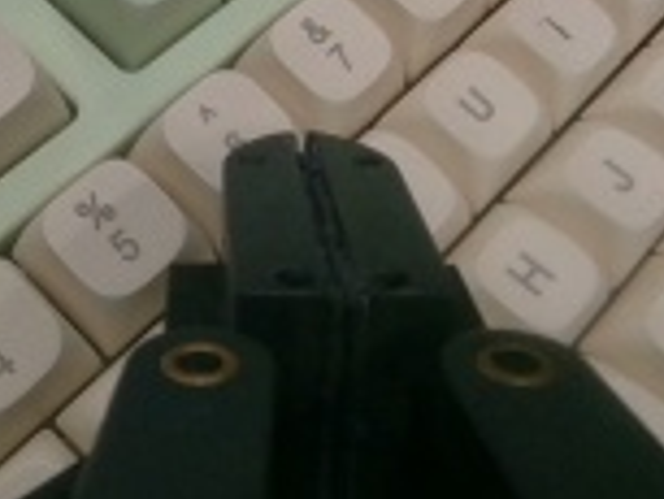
Between the spot at (384, 279) and the keyboard at (579, 28), the one closer to the camera is the spot at (384, 279).
Comparing the spot at (119, 219) with the spot at (548, 41), the object at greater depth is the spot at (548, 41).
The estimated distance from the spot at (375, 80) to the keyboard at (579, 28) is 0.03 m.
